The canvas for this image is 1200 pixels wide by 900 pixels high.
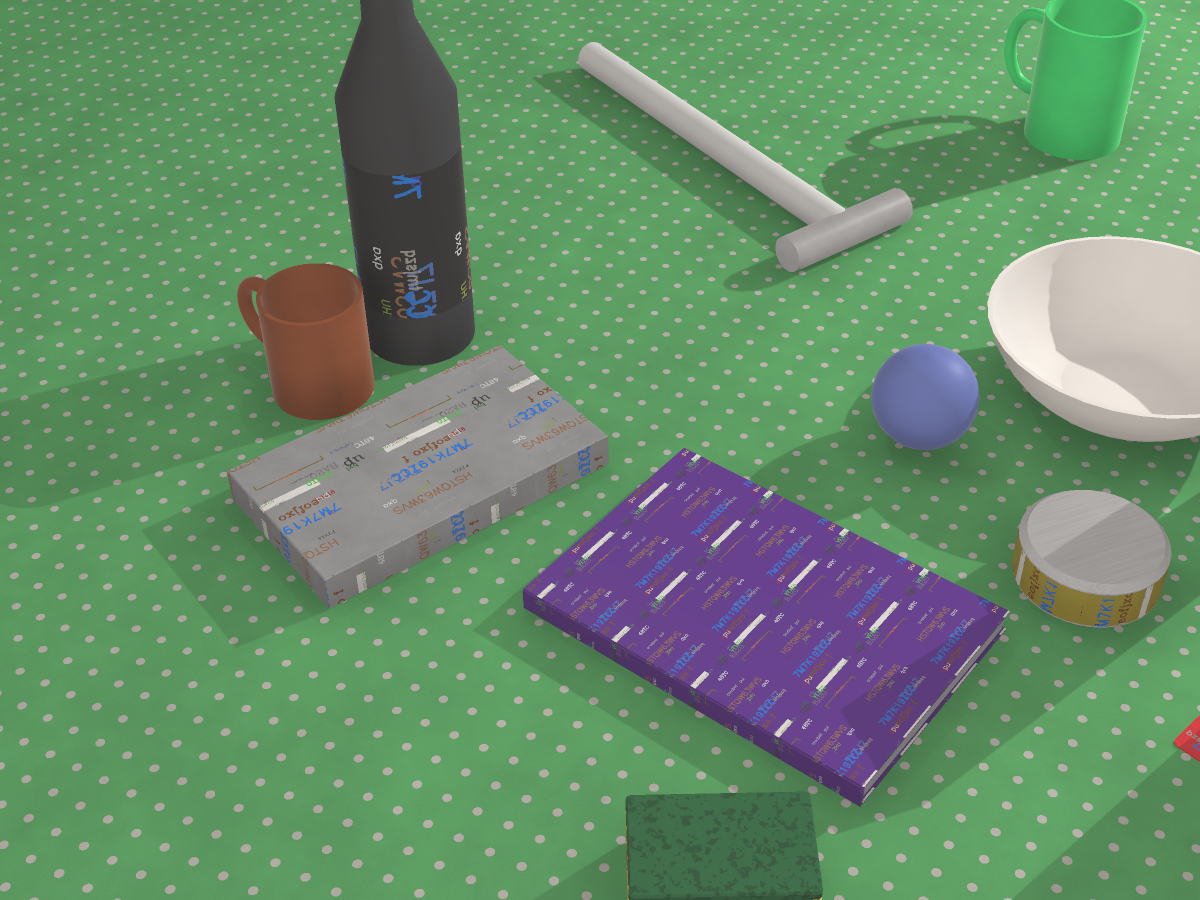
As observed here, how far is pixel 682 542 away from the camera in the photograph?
98.1 cm

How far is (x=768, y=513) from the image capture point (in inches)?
39.31

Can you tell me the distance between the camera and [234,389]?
111.6cm

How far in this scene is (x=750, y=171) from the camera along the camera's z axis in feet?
4.195

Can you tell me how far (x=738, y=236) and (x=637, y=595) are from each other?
39.1 cm

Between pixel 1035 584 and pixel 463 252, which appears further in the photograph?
pixel 463 252

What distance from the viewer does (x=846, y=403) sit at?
109.8 cm

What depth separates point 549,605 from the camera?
0.945 meters

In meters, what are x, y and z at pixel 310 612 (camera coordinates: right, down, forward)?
(-0.167, 0.094, 0.963)

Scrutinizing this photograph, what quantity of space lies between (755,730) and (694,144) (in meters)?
0.595

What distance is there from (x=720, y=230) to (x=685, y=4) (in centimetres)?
36.8

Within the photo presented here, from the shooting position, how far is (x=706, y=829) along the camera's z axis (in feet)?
2.634

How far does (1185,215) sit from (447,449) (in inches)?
23.96

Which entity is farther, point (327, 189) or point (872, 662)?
point (327, 189)

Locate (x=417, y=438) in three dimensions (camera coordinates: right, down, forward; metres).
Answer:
(-0.114, -0.007, 1.039)

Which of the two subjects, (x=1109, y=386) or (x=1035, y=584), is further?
(x=1109, y=386)

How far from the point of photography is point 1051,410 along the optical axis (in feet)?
3.450
